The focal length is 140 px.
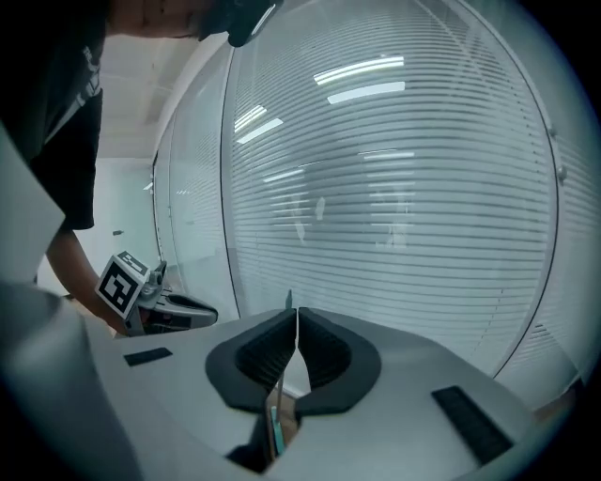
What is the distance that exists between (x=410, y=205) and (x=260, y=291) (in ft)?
2.087

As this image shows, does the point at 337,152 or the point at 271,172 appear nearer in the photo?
the point at 337,152

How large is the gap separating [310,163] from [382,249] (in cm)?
30.1

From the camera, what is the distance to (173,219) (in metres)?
1.194

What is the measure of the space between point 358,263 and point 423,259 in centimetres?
16.5

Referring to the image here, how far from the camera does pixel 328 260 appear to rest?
1.335 ft

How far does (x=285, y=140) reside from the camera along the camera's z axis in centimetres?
40.0

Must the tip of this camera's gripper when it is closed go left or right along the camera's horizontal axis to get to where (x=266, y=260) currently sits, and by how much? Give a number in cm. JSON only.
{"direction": "left", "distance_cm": 13.1}

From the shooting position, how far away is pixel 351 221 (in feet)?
1.149

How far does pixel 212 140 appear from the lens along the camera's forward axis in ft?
1.996

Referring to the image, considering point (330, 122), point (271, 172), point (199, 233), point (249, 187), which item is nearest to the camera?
point (330, 122)

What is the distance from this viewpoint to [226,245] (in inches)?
26.58

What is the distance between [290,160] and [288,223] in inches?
7.82

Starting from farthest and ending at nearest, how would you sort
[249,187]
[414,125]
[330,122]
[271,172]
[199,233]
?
[199,233] → [249,187] → [271,172] → [330,122] → [414,125]

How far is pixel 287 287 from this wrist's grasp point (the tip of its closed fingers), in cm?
42.9

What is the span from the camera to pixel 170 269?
1670mm

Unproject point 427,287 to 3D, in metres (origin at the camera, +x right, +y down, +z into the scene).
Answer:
(0.315, 0.124, 0.272)

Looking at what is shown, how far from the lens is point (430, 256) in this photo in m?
0.262

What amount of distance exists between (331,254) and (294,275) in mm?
164

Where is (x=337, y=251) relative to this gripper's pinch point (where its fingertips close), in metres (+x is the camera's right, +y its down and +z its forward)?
(0.109, -0.016, 0.280)

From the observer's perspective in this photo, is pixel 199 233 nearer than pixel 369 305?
No

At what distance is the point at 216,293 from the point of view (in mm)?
886

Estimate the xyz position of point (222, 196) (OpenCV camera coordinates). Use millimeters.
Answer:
(-385, -201, 626)

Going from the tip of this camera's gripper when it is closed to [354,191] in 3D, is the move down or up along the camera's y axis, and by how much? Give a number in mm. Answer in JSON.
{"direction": "up", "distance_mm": 170}

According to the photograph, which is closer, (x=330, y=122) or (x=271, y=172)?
(x=330, y=122)

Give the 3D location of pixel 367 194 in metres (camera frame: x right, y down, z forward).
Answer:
(0.161, -0.104, 0.317)

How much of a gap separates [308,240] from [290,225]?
0.077m
